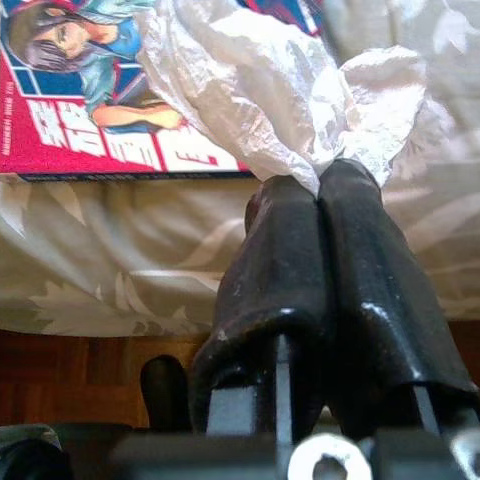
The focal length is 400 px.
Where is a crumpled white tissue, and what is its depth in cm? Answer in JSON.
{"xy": [276, 90], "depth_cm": 9.0}
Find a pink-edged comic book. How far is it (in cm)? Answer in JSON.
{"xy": [75, 129], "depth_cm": 23.4}
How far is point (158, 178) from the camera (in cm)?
23.4
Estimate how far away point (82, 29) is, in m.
0.240
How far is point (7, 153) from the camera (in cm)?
23.5
